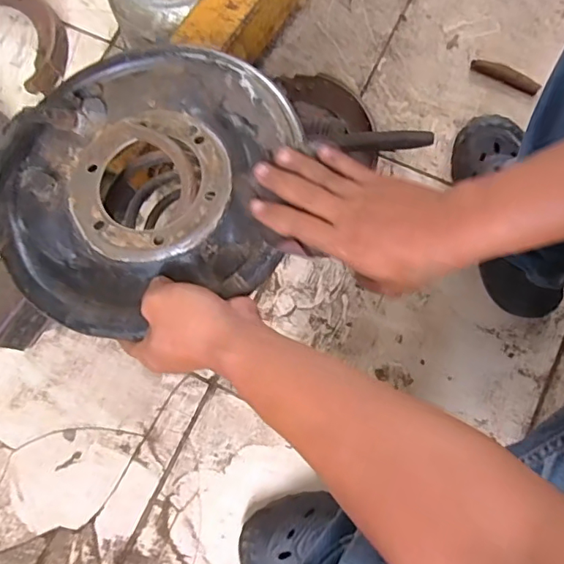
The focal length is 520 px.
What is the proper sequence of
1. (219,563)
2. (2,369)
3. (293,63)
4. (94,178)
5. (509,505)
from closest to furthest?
(509,505) → (94,178) → (219,563) → (2,369) → (293,63)

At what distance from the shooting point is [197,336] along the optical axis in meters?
0.355

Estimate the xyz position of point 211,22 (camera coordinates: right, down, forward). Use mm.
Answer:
(-86, -319, 647)

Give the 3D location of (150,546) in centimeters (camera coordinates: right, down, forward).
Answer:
(-17.0, 34.5, 67.5)

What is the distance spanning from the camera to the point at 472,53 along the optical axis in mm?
785

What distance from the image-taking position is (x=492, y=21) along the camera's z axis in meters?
0.796

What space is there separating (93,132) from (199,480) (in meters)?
0.451

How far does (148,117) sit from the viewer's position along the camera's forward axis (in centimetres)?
47.6

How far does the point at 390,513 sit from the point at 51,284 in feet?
1.058

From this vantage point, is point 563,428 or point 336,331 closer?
point 563,428

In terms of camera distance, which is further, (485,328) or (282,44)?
(282,44)

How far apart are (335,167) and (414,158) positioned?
0.378 m

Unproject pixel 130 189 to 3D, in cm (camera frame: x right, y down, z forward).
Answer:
(-17.9, -11.0, 63.0)

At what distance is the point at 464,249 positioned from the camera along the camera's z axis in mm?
340

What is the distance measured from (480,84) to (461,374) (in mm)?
437

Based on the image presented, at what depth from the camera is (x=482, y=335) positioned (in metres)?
0.685

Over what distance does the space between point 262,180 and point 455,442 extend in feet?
0.818

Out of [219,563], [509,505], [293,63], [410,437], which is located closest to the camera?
[509,505]

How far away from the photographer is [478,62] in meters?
0.772

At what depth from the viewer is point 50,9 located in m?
0.843

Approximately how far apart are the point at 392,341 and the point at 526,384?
183 millimetres

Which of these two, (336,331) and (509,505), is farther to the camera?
(336,331)

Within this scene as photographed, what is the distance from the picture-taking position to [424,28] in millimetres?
808
